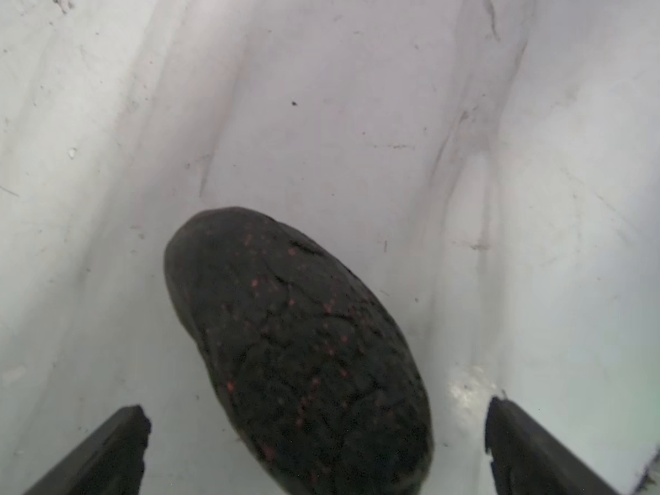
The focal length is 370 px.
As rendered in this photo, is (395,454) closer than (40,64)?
Yes

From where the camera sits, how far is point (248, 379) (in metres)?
0.090

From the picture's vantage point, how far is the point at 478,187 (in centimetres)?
14.1

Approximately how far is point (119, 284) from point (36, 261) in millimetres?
36

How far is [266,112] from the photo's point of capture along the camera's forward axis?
0.145 meters

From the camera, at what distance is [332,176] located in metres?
0.142

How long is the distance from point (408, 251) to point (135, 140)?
116 mm

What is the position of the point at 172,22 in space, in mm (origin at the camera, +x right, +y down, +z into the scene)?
(-68, -91, 149)

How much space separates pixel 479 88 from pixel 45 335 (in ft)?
0.621

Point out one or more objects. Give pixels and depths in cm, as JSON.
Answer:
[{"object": "white marbled tabletop", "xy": [20, 173], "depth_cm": 14.5}]

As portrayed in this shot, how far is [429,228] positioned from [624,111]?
3.39 inches

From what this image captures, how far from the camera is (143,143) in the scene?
0.145 meters

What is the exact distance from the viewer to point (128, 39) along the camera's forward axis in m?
0.148

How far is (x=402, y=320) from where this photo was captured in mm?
138

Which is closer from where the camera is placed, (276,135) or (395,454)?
(395,454)

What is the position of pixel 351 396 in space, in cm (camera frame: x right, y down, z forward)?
(0.5, 3.1, 8.9)

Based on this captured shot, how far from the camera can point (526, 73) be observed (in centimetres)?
14.4
